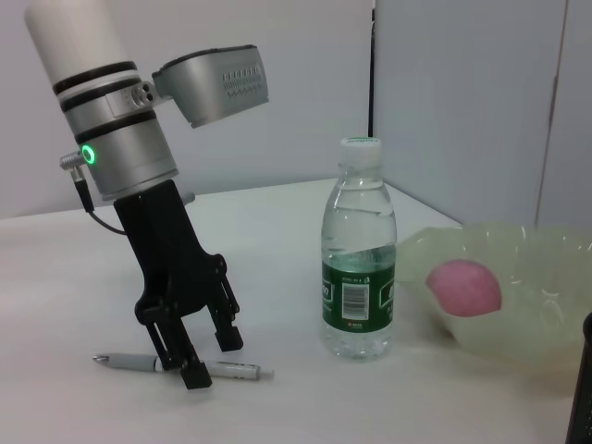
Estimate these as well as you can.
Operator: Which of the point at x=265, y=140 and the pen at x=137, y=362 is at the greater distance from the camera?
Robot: The point at x=265, y=140
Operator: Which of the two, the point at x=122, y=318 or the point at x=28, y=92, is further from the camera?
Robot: The point at x=28, y=92
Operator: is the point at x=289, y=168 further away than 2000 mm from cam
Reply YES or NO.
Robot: NO
